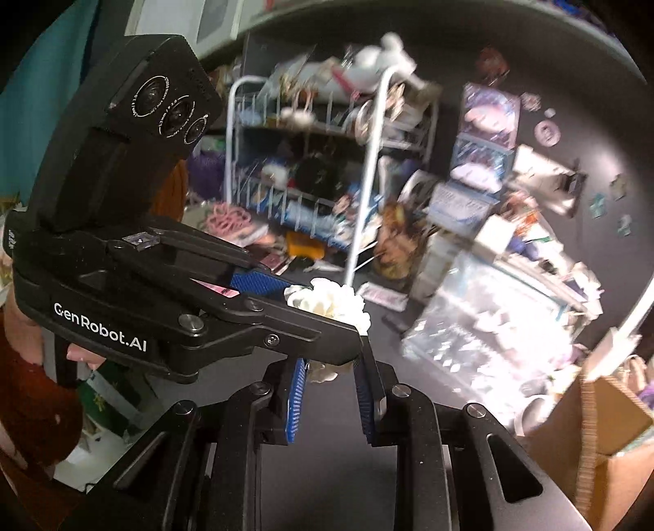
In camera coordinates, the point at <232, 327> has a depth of 3 inches.
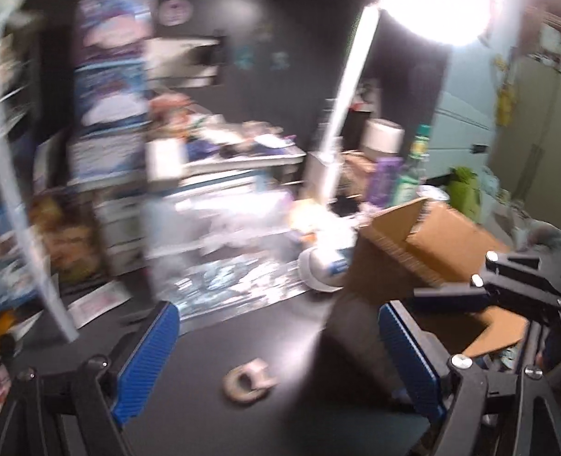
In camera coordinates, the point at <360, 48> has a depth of 16 inches.
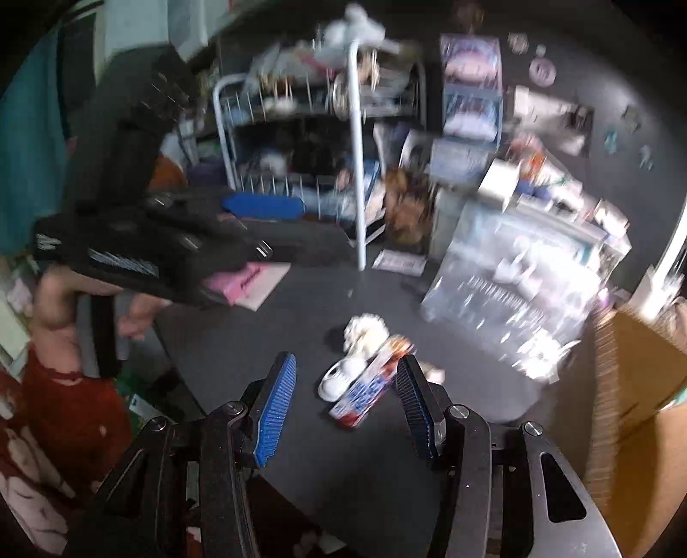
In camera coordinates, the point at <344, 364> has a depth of 11 inches.
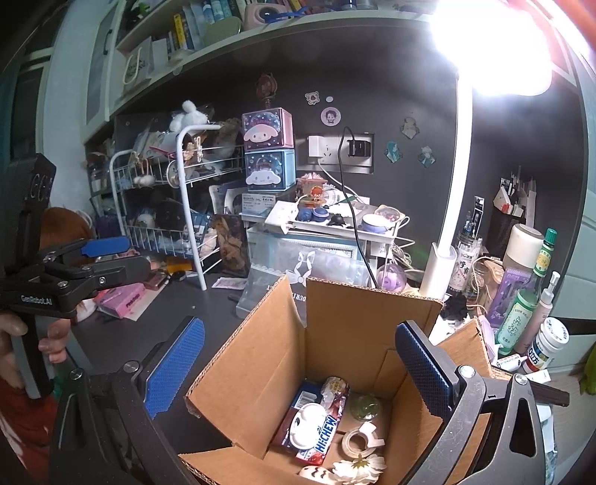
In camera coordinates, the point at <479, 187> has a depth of 15 inches.
